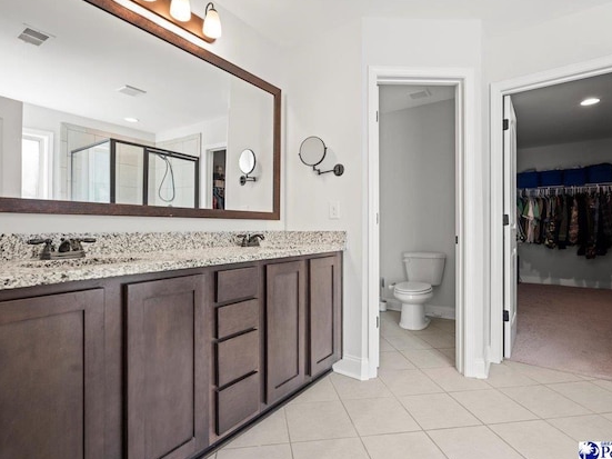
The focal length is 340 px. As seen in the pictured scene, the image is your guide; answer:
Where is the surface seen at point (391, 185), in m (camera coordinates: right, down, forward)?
(0.99, -0.52, 4.01)

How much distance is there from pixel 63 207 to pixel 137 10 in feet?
3.35

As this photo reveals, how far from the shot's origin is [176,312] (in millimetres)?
1253

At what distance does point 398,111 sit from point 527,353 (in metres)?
2.73

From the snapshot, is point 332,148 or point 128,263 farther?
point 332,148

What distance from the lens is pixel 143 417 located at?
1145 millimetres

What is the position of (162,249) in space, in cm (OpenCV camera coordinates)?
(-75, 10, 178)

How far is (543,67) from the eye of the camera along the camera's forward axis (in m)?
2.35

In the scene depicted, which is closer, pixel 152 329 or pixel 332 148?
pixel 152 329

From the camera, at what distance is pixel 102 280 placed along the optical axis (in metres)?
1.05

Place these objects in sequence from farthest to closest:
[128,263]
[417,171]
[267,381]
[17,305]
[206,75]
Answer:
[417,171] → [206,75] → [267,381] → [128,263] → [17,305]

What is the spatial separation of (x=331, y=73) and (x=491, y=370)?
233cm

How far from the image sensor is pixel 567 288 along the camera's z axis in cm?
552

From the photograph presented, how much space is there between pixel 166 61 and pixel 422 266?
2.99 meters

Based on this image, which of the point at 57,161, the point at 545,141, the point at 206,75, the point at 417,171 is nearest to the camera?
the point at 57,161

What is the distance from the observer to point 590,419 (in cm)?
177

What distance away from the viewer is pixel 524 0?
211 centimetres

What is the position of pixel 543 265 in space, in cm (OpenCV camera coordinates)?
(406, 61, 598)

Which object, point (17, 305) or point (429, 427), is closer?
point (17, 305)

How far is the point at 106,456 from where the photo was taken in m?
1.05

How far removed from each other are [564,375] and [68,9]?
135 inches

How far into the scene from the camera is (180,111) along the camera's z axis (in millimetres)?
1899

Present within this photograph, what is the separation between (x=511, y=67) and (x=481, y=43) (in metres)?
0.31
